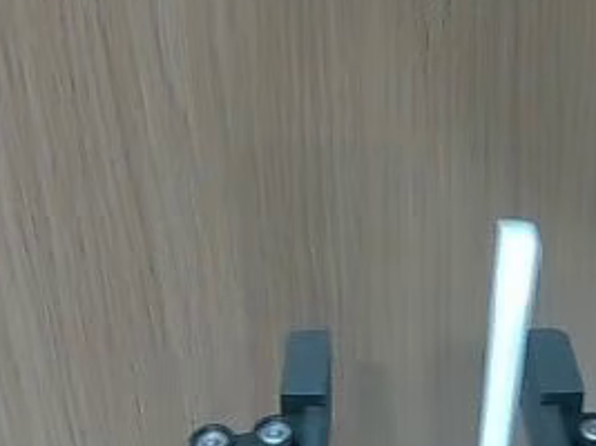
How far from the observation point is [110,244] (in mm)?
238

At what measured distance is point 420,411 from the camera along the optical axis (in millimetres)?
296

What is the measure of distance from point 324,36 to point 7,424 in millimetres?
135

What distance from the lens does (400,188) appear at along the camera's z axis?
0.857 feet

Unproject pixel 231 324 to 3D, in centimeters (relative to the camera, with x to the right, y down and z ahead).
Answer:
(-1.9, 2.9, 25.9)

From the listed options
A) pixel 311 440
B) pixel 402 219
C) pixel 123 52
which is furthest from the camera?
pixel 402 219

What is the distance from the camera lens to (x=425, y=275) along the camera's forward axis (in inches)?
10.85

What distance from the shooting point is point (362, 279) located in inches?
10.57

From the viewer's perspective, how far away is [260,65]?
0.233 metres

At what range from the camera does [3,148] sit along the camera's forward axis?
22.1 centimetres

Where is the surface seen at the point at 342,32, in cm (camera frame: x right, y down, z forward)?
(1.2, -5.2, 23.7)

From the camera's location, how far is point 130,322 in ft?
0.817

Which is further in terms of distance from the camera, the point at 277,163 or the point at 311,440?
the point at 277,163

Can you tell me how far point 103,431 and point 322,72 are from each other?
119 millimetres

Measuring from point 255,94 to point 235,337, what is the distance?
0.073 meters

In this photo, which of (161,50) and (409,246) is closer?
(161,50)

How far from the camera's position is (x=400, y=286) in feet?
0.900

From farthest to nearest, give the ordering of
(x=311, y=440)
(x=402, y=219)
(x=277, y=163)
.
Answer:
(x=402, y=219) → (x=277, y=163) → (x=311, y=440)

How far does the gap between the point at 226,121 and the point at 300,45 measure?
28 mm

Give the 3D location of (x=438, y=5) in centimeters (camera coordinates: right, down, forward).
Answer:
(4.0, -6.1, 24.3)

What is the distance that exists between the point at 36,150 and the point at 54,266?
32 mm

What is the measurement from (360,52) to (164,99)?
55 mm
